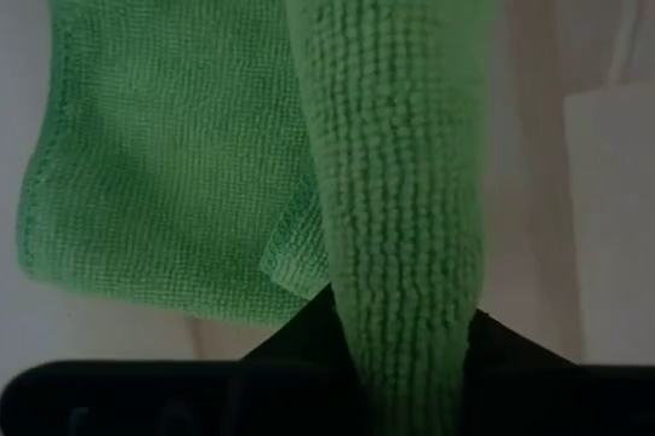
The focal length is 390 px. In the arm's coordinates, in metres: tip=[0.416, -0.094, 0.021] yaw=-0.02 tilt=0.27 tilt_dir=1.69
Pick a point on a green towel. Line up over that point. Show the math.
Green towel: pixel (398, 279)
Where the gripper would land: (387, 290)
Offset right in the image ≈ 0.000 m
Offset up in the image ≈ 0.013 m
Image right, in the arm's axes = (cos(yaw), sin(yaw)) = (cos(-0.02), sin(-0.02)) = (1.000, -0.020)
Image up, in the arm's axes = (-sin(yaw), cos(yaw)) = (0.020, 1.000)
Move = offset right × image right + offset up × image up = 0.000 × (1.000, -0.020) + 0.013 × (0.020, 1.000) = (0.000, 0.013) m
Target = tip + move = (0.416, -0.094) + (0.000, 0.013) = (0.416, -0.081) m
Distance to move = √(0.000² + 0.013²) = 0.013 m
Lined up already (within 0.02 m)? 0.013 < 0.02, so yes
